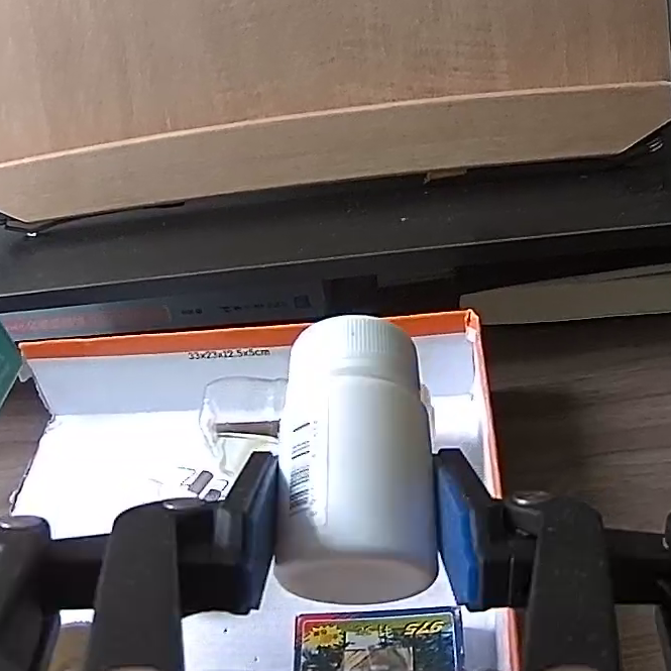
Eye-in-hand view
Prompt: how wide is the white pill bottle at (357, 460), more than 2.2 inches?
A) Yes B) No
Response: B

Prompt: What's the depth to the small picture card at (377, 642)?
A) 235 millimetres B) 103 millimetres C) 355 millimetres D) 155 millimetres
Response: A

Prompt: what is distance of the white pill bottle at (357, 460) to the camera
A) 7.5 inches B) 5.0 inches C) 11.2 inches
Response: B

